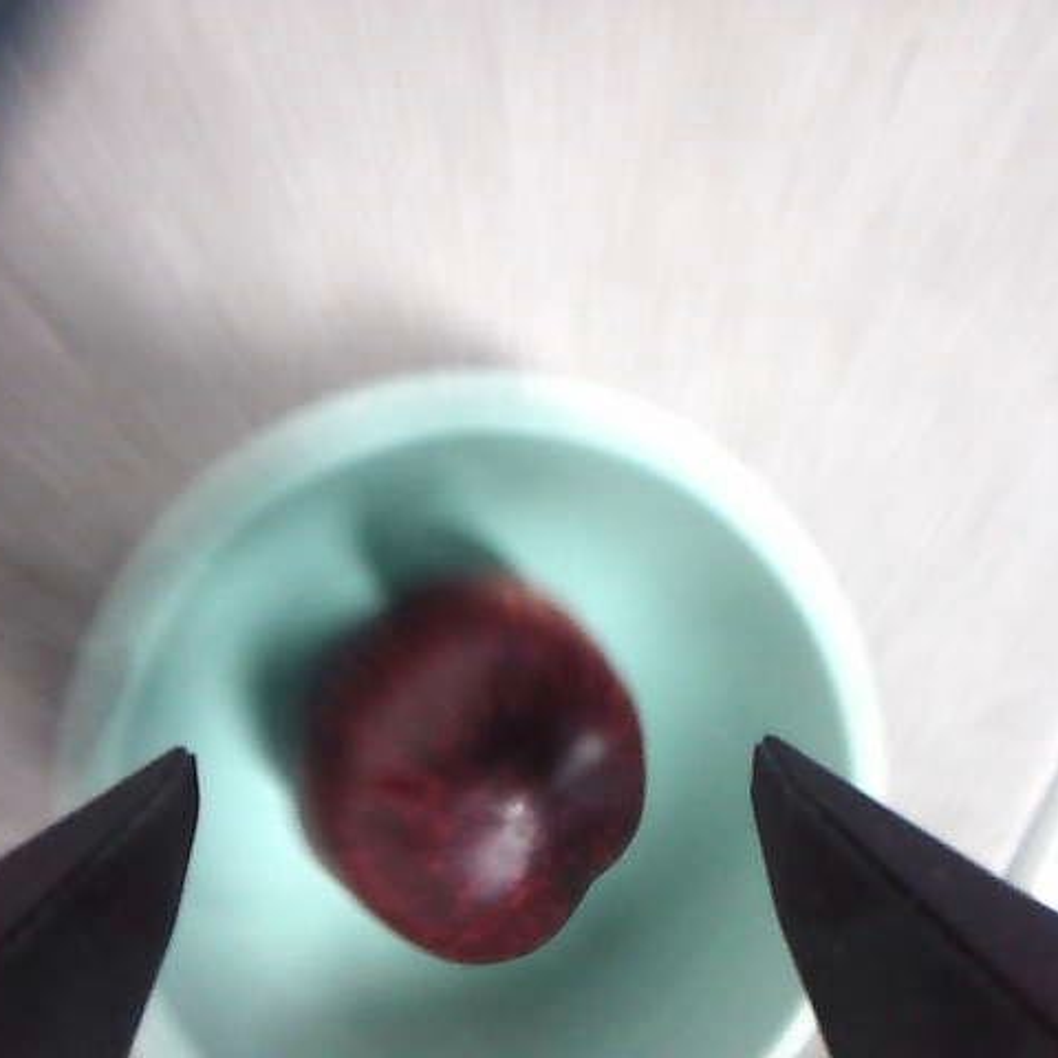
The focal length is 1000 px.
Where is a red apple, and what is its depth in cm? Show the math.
Pixel: (474, 761)
Edge pixels: (362, 897), (580, 631)
Span in pixels = √((580 - 362)² + (897 - 631)²) = 344 px
Real span ≈ 5.1 cm
Depth = focal length × real span / span in pixels = 1000 × 5.1 / 344 = 14.8 cm
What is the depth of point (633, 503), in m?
0.16
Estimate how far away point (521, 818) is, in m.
0.14
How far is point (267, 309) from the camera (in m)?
0.19
